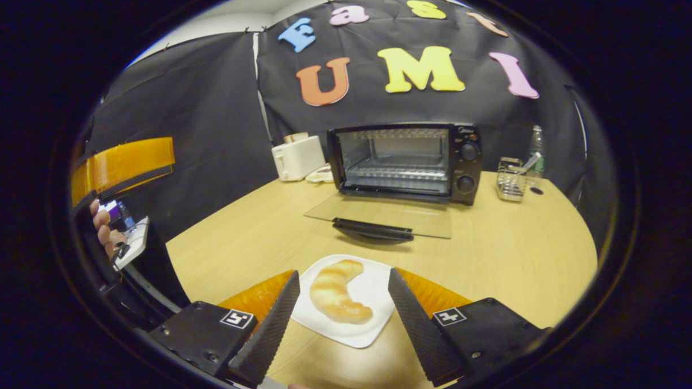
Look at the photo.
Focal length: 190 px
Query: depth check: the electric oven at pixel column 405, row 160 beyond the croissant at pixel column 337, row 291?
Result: Yes
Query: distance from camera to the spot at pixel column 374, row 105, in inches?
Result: 28.4
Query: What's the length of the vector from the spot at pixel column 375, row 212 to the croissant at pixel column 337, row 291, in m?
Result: 0.237
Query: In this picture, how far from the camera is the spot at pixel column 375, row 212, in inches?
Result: 15.5
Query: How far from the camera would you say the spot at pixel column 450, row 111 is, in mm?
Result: 592
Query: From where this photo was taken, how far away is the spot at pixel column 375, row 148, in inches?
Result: 24.0
